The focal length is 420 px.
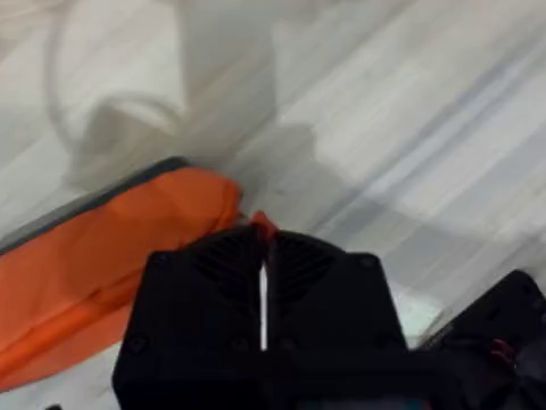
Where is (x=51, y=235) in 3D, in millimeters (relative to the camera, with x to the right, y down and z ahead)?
(-132, 18, 244)

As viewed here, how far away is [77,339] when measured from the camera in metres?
0.22

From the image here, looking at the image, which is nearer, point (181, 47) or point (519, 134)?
point (181, 47)

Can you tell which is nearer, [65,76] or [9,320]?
[9,320]

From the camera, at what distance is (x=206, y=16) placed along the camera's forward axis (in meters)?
0.27

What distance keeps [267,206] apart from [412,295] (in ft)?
0.51

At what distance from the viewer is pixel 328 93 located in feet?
0.97

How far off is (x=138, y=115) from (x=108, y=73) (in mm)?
31

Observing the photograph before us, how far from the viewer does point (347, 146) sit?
312 millimetres

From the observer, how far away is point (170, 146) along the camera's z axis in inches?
11.10

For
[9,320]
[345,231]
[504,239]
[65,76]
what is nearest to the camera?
[9,320]

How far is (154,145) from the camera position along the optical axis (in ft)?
0.92

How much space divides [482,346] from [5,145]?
40.3cm

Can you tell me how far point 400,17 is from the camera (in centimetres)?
29.3

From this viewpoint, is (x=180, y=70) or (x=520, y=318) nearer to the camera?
(x=180, y=70)

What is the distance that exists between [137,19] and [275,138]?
11.8 cm

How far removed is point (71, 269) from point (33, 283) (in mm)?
21

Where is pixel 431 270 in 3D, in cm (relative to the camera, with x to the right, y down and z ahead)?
(13.6, 5.6, 36.2)

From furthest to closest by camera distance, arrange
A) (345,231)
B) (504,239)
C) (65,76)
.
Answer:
(504,239), (345,231), (65,76)

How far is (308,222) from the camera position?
1.056ft

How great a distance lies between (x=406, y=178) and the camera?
0.33 m

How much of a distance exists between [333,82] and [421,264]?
17.2 cm

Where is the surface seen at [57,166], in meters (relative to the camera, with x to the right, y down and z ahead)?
(-0.142, -0.025, 0.269)
